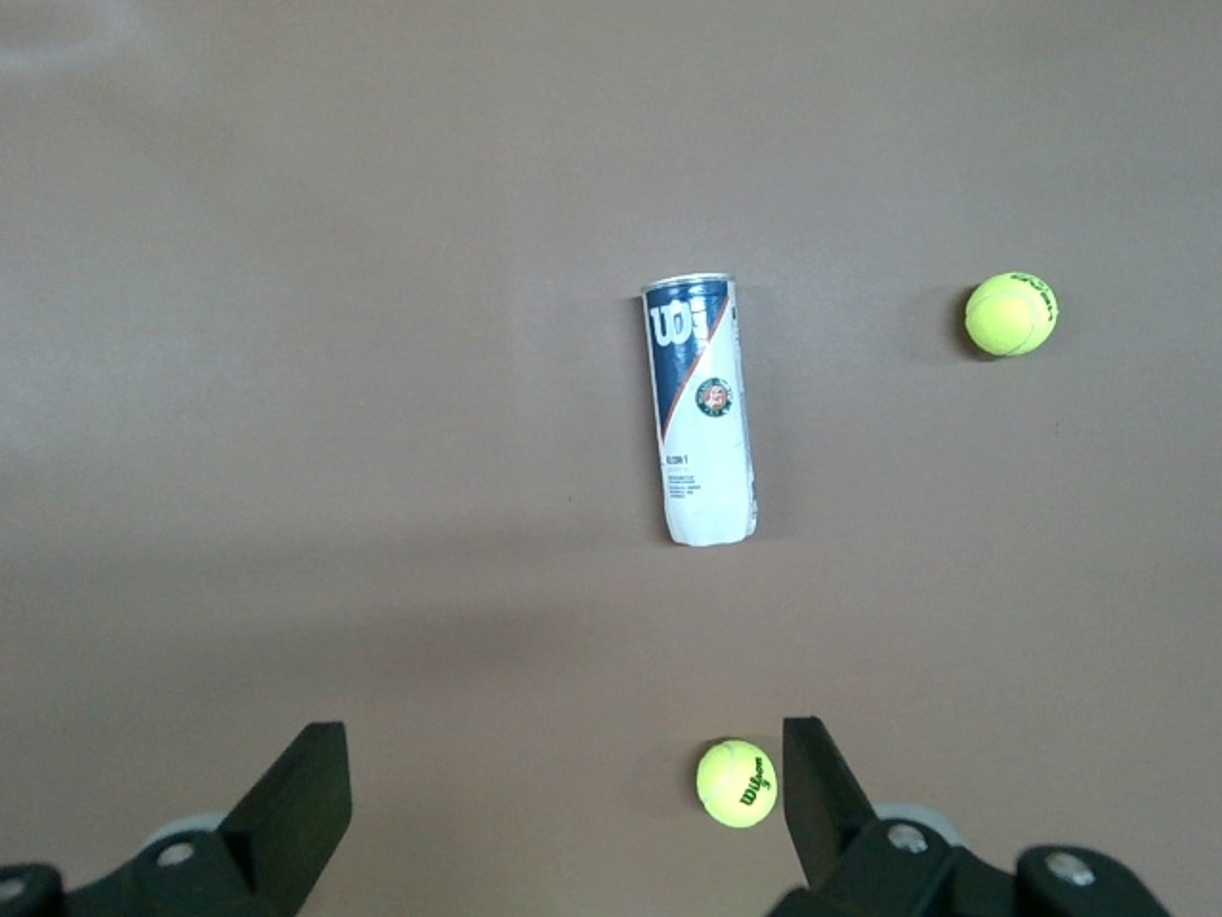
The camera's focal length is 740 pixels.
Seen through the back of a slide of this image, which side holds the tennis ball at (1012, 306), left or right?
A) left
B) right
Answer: A
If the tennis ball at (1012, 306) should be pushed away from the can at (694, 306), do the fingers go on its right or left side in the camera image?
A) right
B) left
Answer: B
